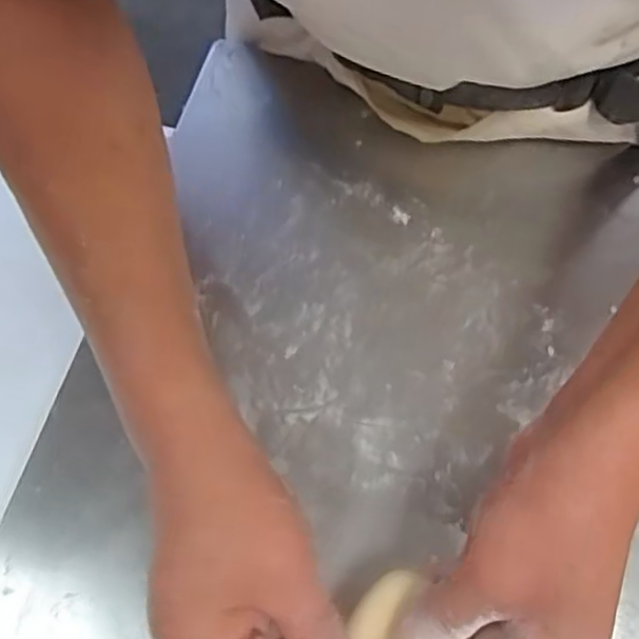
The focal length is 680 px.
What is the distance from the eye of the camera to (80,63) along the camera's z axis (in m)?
0.330

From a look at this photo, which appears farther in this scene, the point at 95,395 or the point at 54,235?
the point at 95,395

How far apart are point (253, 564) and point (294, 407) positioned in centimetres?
13.3

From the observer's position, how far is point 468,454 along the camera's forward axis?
0.372 metres

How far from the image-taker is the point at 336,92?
473mm

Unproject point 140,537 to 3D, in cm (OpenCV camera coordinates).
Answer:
(-9.5, 11.6, 35.2)

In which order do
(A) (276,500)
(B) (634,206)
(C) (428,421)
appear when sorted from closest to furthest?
(A) (276,500), (C) (428,421), (B) (634,206)

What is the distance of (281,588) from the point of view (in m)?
0.262

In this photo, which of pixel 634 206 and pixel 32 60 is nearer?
pixel 32 60

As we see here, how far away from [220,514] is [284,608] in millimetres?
47

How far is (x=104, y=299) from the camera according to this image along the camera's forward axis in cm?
30.6

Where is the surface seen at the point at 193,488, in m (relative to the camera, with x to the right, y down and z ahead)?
(-0.051, 0.069, 0.270)

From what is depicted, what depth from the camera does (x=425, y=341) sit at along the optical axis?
404 mm

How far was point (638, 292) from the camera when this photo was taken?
28.6cm

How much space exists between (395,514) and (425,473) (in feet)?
0.093

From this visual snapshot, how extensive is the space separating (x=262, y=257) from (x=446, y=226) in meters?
0.117

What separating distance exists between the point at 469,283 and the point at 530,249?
0.155 feet

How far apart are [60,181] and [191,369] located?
4.17 inches

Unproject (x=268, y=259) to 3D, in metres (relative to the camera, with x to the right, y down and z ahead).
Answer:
(-0.031, -0.034, 0.427)

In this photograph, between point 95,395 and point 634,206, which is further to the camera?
point 634,206

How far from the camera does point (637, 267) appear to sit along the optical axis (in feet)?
1.365

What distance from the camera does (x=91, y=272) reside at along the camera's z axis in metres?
0.309

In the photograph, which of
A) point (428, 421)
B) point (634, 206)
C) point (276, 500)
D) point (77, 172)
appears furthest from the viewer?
point (634, 206)
